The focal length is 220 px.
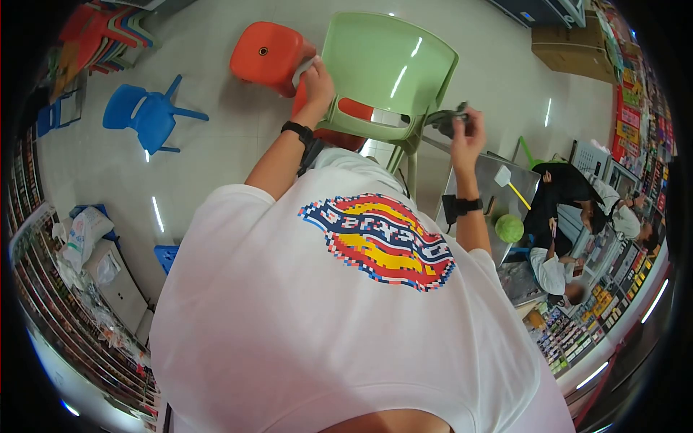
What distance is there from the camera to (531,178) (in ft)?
5.280

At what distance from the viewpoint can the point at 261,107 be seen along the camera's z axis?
123.3cm

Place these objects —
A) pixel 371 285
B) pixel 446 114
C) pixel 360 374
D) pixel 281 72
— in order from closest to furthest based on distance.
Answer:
pixel 360 374 < pixel 371 285 < pixel 446 114 < pixel 281 72

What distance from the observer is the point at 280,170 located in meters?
0.362

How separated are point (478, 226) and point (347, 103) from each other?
65.9 cm

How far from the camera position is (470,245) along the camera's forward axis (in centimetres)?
39.8

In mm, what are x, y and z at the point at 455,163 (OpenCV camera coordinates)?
(231, -103, 418)

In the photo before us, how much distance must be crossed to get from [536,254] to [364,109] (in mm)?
2373

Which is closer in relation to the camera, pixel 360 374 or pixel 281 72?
pixel 360 374

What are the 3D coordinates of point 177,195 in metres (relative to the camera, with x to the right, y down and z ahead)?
(-1.346, -0.140, 1.403)

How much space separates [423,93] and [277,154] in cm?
41.3

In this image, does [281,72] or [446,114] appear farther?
[281,72]

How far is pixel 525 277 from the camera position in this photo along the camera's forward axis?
6.247 feet

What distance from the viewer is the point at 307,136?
0.418m

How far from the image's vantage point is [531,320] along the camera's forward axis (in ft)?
5.195

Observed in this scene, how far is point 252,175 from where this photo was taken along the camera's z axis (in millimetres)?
355

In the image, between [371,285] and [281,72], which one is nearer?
[371,285]

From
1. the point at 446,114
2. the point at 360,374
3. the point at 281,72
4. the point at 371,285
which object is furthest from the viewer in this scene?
the point at 281,72

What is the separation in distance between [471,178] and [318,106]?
35.2 cm

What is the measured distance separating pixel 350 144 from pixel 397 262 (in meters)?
0.673

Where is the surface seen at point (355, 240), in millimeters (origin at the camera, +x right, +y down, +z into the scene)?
(12, 32, 259)

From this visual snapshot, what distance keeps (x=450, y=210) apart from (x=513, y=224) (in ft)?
2.934

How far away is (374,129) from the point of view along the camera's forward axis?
52.3cm
